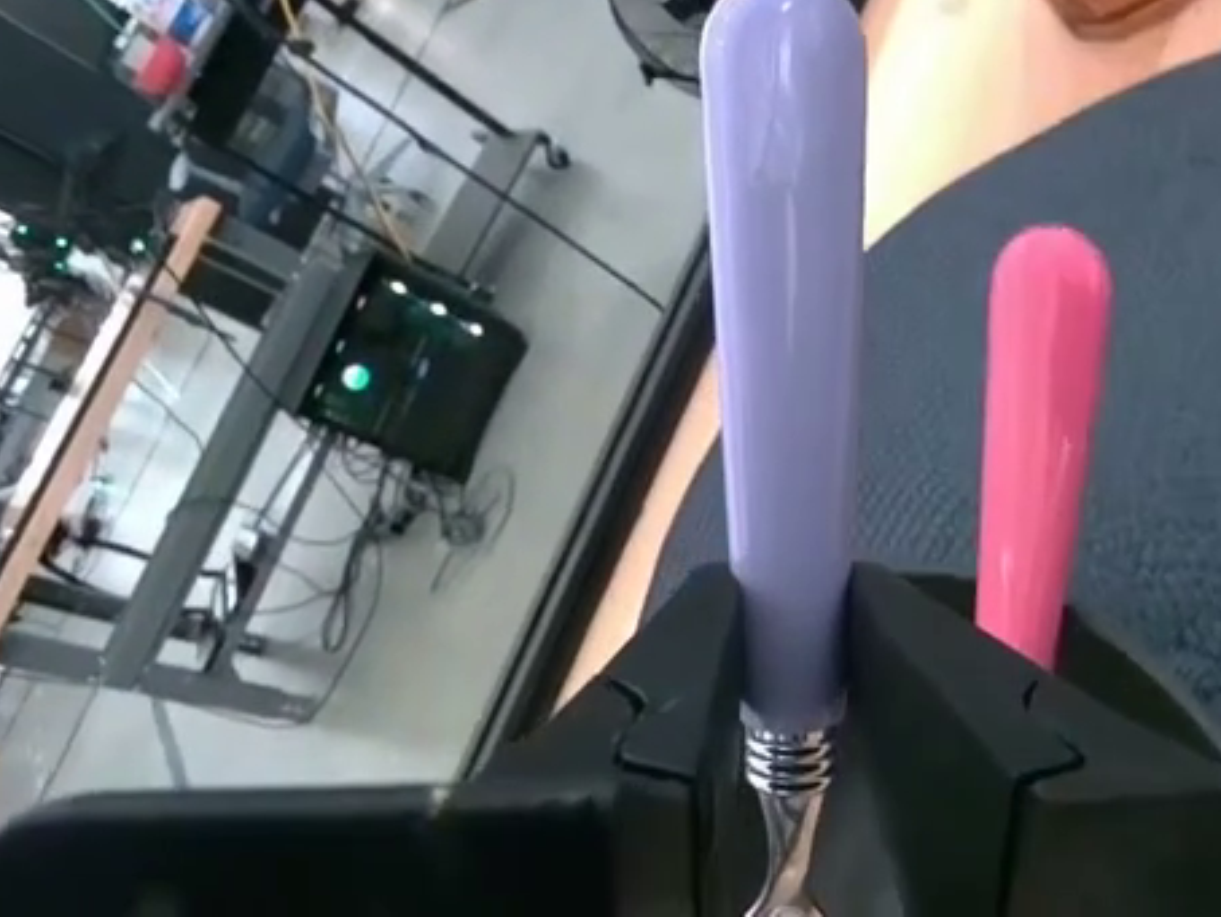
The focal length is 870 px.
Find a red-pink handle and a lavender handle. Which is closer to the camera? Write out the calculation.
Red-pink handle: at (1052, 272), depth ≈ 12.8 cm
Lavender handle: at (783, 38), depth ≈ 7.6 cm
Compare the depths: 7.6 < 12.8
Closer to the camera: lavender handle
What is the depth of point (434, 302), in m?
2.523
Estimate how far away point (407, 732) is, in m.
2.277
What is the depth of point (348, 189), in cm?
347.9
